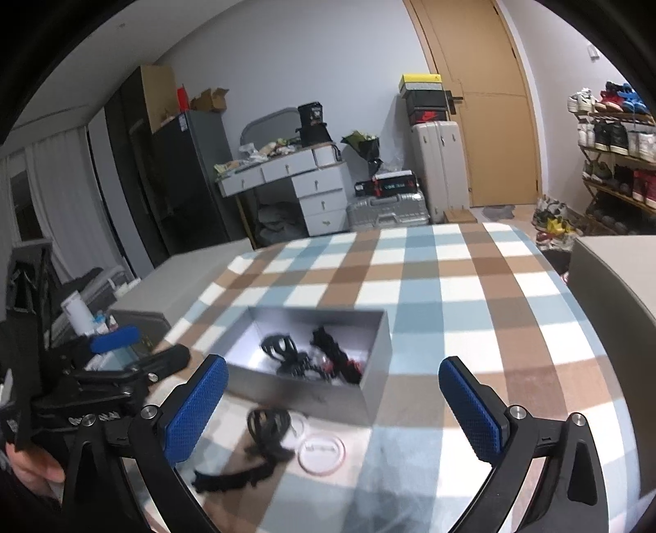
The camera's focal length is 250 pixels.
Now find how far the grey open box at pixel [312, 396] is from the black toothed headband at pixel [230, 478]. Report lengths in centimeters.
About 11.8 centimeters apart.
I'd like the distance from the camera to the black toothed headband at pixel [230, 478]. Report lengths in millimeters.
166 millimeters or so.
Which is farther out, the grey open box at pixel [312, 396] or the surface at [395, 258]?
The surface at [395, 258] lies farther out.
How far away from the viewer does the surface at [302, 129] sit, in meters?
It's about 1.504 meters away.
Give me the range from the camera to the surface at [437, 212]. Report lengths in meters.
Depth: 1.515 meters.
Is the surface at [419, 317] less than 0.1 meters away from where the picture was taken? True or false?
False
